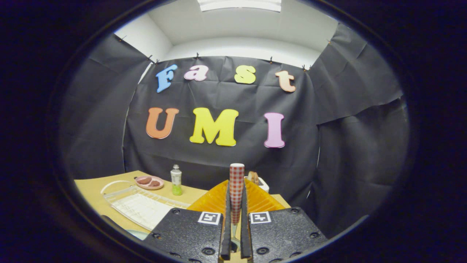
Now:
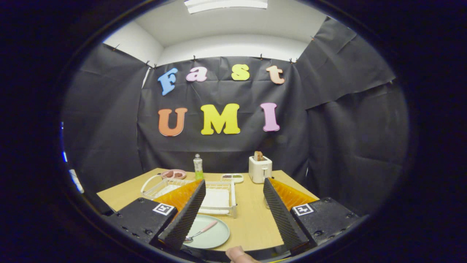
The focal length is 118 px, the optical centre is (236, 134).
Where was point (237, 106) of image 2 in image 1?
[236, 113]
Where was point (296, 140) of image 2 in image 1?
[301, 160]
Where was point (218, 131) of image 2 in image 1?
[209, 141]
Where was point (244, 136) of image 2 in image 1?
[240, 150]
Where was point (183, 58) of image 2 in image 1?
[187, 56]
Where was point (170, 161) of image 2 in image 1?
[152, 166]
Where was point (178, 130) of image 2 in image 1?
[165, 133]
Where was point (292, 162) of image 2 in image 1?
[293, 186]
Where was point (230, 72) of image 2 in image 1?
[234, 74]
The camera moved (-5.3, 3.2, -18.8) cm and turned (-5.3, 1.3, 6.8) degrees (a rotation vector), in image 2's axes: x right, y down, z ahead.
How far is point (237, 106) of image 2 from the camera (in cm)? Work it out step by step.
In image 1: (236, 113)
Lens distortion: too large to triangulate
Depth by eye ~ 103.5 cm
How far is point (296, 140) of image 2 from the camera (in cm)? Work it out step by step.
In image 1: (301, 160)
Lens distortion: too large to triangulate
Depth by eye ~ 103.3 cm
